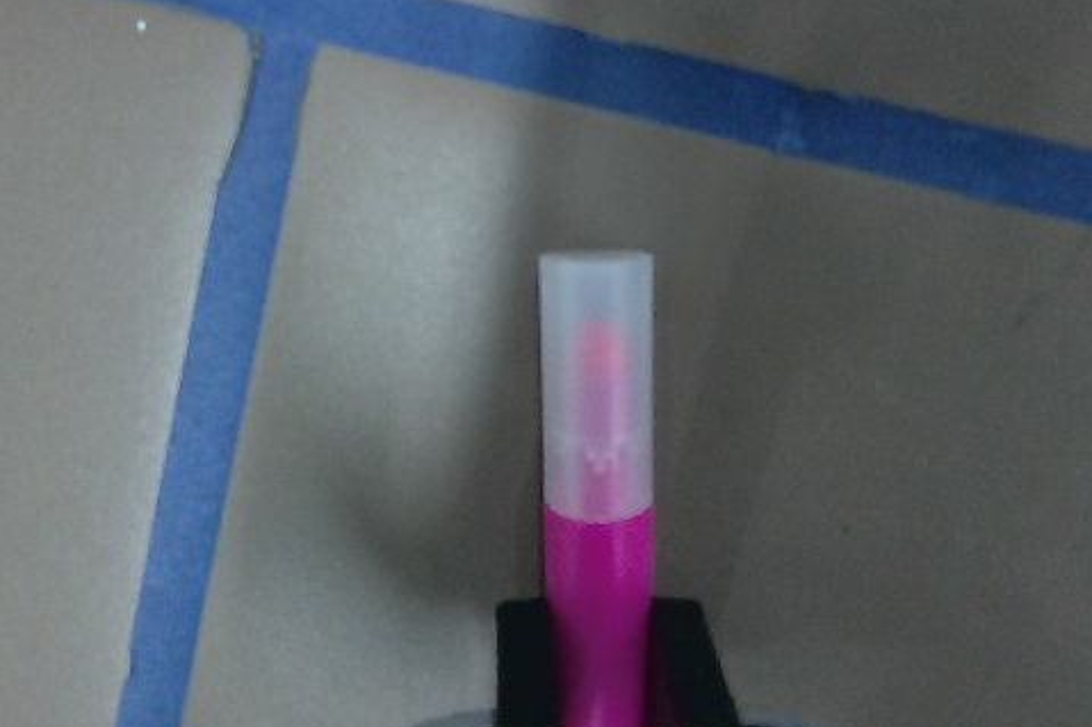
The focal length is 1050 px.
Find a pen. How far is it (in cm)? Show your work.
Pixel: (593, 290)
Endpoints: (543, 542), (652, 541)
Apparent span = √((652 - 543)² + (542 - 541)²) = 109 px
Actual span ≈ 1.5 cm
Depth = focal length × actual span / apparent span = 1050 × 1.5 / 109 = 14.4 cm
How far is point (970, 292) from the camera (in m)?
0.15
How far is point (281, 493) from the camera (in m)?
0.16
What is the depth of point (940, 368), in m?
0.15
